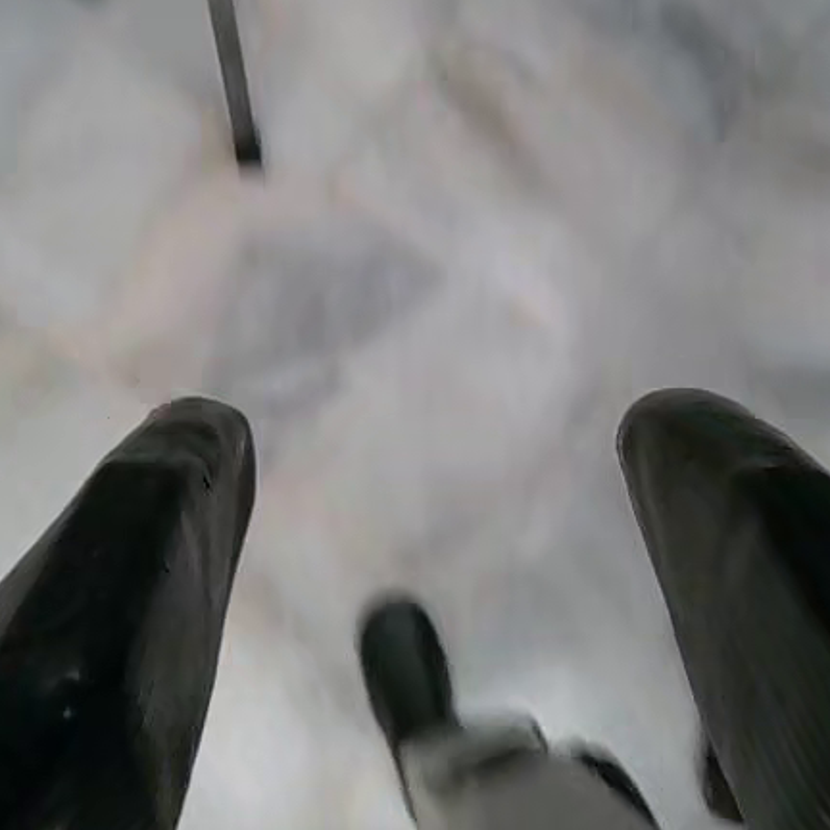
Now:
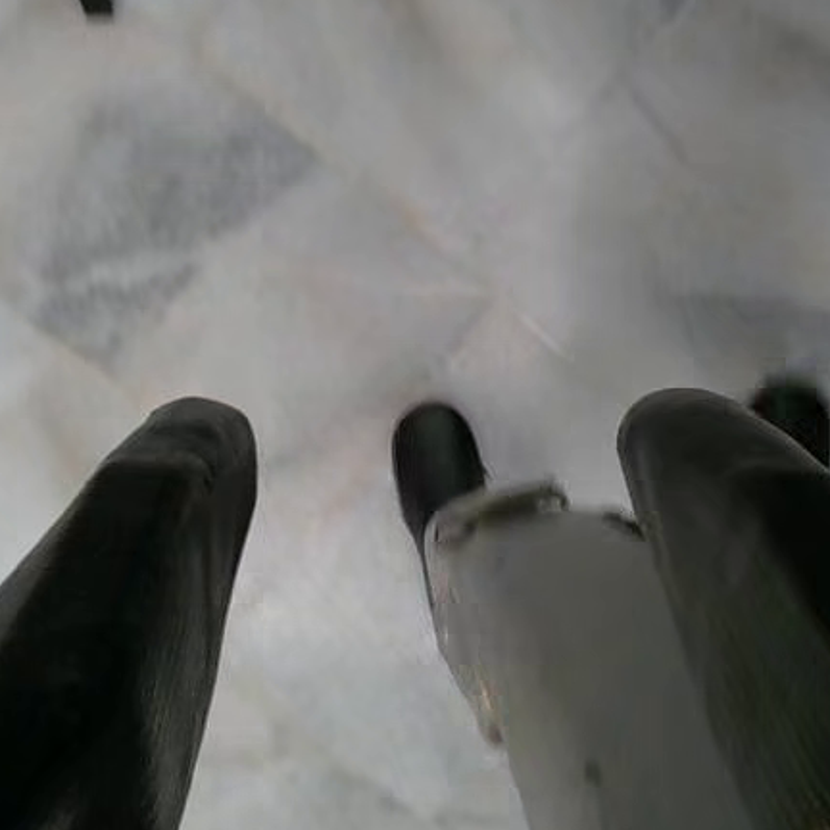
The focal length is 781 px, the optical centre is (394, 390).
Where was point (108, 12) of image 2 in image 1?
[257, 163]
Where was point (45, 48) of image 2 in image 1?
[204, 197]
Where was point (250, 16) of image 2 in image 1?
[377, 161]
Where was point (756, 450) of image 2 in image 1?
on the gripper
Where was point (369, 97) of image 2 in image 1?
[482, 219]
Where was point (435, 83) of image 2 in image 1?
[536, 205]
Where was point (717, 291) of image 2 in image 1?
[798, 361]
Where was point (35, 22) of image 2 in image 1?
[196, 176]
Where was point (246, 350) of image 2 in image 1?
[391, 443]
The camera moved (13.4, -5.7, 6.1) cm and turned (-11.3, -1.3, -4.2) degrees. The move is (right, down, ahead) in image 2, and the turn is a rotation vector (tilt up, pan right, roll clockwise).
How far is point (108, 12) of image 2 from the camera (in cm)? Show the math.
Same point in image 1: (257, 163)
Lens distortion: small
Corrected for the turn = (257, 163) rotated by (11.3, 1.3, 4.2) degrees = (289, -25)
Shift in x = 289 - 108 = 181 px
Pixels from centre = 289 - 394 = -105 px
Depth = (focal length * move right - pixels from centre * move ahead) / shift = (781 * 13.4 - (-105) * 6.1) / 181 = (10465.4 - (-640.5)) / 181 = 11105.9 / 181 = 61.4 cm
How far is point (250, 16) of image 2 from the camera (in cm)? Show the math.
Same point in image 1: (377, 161)
Lens distortion: small
Corrected for the turn = (377, 161) rotated by (11.3, 1.3, 4.2) degrees = (418, -19)
Shift in x = 418 - 250 = 168 px
Pixels from centre = 418 - 394 = 24 px
Depth = (focal length * move right - pixels from centre * move ahead) / shift = (781 * 13.4 - 24 * 6.1) / 168 = (10465.4 - 146.4) / 168 = 10319 / 168 = 61.4 cm
